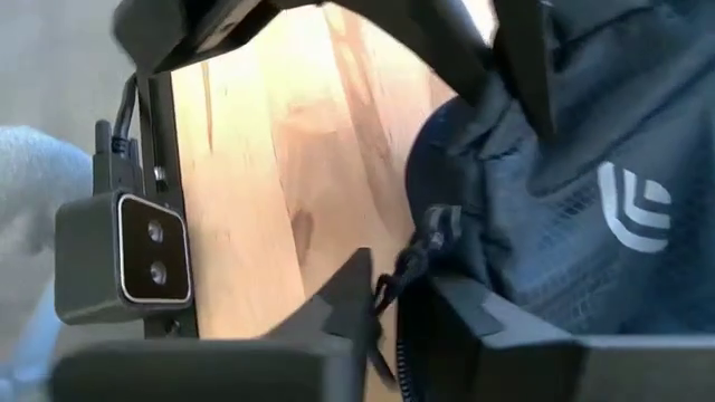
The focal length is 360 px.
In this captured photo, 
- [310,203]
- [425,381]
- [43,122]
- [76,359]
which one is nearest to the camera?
[76,359]

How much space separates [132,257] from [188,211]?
55mm

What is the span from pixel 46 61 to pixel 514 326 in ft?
5.116

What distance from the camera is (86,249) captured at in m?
0.130

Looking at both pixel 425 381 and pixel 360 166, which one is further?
pixel 360 166

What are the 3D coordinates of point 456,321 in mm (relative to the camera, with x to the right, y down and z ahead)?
(18, 22, 67)

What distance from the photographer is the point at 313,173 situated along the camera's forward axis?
191mm

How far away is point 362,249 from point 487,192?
0.131ft

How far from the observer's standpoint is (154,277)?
14.4 cm

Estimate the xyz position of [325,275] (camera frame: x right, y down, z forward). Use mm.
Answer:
(-15, 35, 175)

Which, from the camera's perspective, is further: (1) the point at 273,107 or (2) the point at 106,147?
(1) the point at 273,107

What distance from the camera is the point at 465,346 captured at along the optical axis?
6.3cm

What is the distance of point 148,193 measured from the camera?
0.623 ft

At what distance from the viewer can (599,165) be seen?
132mm

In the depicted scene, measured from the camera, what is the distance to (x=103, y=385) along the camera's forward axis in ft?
0.117

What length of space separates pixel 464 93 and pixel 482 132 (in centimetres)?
1.3

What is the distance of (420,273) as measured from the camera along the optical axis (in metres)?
0.088
